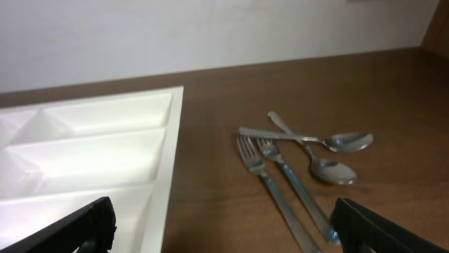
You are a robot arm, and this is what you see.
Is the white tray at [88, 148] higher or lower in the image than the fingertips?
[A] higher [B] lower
[A] higher
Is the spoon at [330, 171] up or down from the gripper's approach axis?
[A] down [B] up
[A] down
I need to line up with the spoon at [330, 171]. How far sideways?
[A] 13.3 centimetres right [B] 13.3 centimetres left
[A] 13.3 centimetres right
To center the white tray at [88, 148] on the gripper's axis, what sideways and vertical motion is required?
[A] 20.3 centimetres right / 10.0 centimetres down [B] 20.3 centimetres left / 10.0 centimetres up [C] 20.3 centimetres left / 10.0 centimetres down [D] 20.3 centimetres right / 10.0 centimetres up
[C] 20.3 centimetres left / 10.0 centimetres down
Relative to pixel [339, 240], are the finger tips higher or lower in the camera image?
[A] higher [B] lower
[A] higher
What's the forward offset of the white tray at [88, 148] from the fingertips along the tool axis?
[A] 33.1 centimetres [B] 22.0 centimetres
[B] 22.0 centimetres
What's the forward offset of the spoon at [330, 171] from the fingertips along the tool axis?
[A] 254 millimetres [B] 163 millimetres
[B] 163 millimetres
